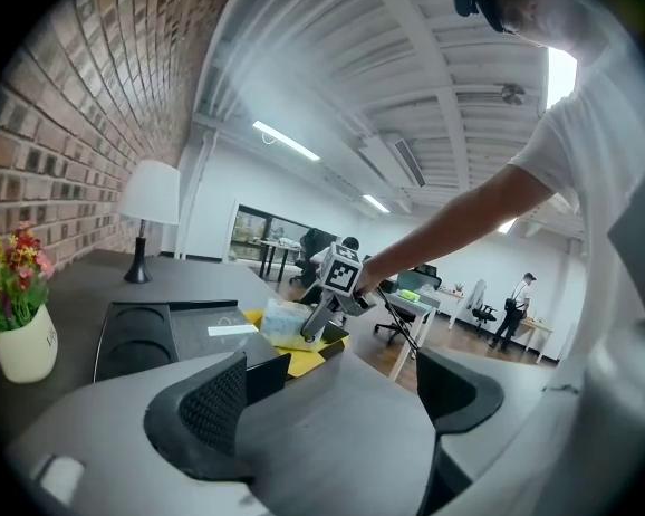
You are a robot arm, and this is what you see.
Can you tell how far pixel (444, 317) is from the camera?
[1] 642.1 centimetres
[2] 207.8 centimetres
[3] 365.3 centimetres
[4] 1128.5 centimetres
[3]
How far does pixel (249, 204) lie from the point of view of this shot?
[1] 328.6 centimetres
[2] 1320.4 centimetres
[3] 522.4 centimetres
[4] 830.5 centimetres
[1]
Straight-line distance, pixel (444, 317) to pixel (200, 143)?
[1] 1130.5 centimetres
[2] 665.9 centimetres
[2]
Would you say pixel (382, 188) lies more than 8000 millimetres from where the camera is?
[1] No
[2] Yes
[1]
